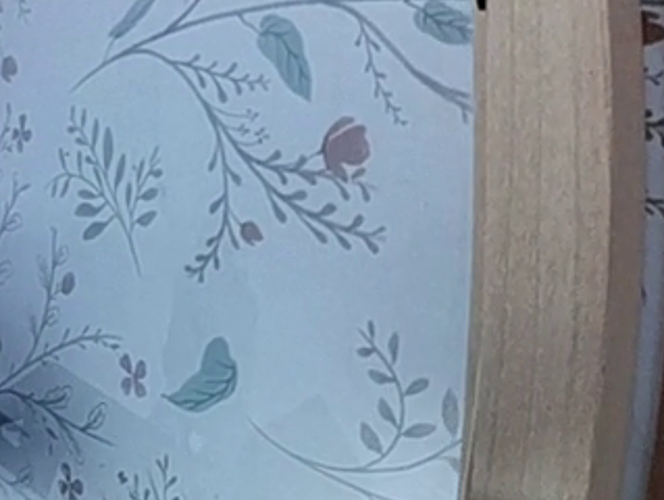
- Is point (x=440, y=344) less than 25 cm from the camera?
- yes
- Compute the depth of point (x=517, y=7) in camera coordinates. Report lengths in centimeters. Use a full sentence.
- From the lens, point (x=517, y=7) is about 9.3 cm away.
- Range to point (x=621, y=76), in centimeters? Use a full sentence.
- In camera coordinates, point (x=621, y=76) has a depth of 9.0 cm.
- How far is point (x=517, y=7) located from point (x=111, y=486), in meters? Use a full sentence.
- In the real scene, point (x=517, y=7) and point (x=111, y=486) are separated by 0.168 m, point to point.
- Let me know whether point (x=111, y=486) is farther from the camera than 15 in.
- no
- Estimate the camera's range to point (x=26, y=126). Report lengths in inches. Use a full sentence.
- Point (x=26, y=126) has a depth from the camera of 8.4 in.
